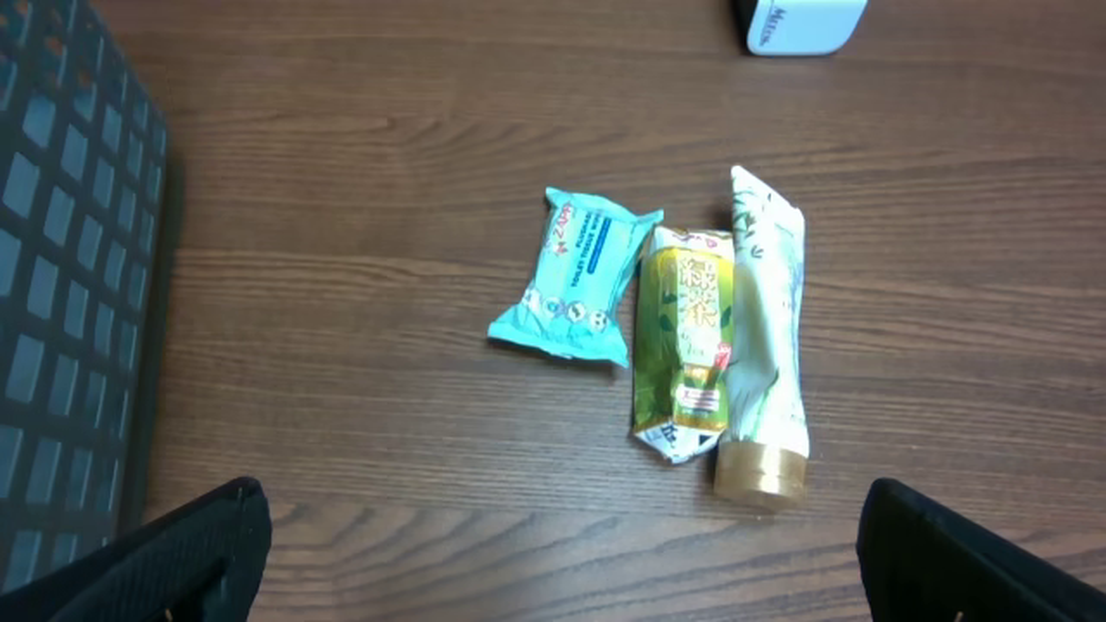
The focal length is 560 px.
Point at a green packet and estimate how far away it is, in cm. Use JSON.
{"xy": [685, 287], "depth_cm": 32.9}
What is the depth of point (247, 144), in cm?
42.0
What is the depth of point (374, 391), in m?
0.35
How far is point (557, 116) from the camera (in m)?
0.44
